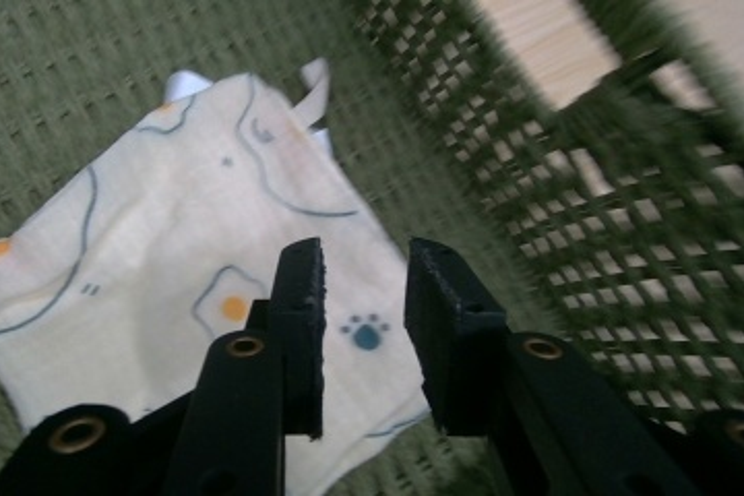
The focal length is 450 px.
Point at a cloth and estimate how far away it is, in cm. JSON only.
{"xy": [102, 296], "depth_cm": 16.4}
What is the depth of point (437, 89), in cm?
19.7
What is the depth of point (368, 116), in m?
0.214
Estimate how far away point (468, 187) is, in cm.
21.3
